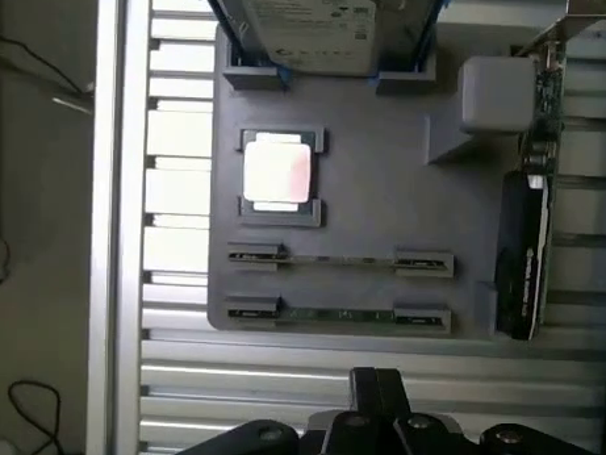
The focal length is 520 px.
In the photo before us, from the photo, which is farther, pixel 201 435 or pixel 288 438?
pixel 201 435

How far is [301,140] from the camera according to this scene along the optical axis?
1.096ft

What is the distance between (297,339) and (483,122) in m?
0.208

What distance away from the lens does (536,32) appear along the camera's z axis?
338 mm

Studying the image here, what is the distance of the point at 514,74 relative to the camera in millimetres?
200

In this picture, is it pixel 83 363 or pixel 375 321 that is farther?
pixel 83 363

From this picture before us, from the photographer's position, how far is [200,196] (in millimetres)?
359

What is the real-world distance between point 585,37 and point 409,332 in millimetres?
231

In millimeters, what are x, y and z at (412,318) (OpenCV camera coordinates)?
(70, 58, 326)

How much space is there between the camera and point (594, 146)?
33.8 cm

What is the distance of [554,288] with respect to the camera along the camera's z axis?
0.342 metres

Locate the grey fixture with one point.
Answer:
[346, 215]

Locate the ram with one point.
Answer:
(338, 312)

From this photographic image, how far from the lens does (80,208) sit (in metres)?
1.251

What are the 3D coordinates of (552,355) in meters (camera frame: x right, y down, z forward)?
(0.171, 0.088, 0.342)

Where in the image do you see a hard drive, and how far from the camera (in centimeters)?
[313,16], 24.9 centimeters

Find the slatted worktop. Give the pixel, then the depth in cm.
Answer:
(241, 372), 36.1 cm

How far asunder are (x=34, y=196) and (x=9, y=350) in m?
0.381

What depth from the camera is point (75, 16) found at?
1235mm

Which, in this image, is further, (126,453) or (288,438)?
(126,453)

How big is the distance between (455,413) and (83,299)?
1.110 meters

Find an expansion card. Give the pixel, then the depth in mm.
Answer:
(523, 247), 267 mm

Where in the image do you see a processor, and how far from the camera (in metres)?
(279, 172), 0.333 metres
